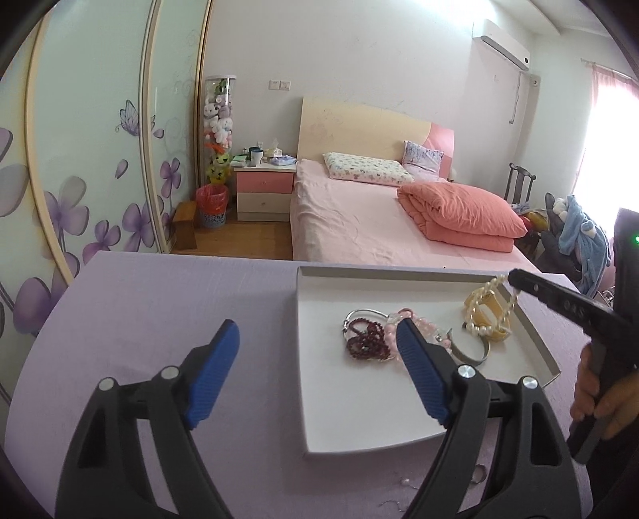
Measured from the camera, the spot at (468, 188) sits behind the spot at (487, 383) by 44.7 inches.
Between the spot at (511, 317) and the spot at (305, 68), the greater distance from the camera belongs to the spot at (305, 68).
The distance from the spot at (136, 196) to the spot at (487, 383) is 57.4 inches.
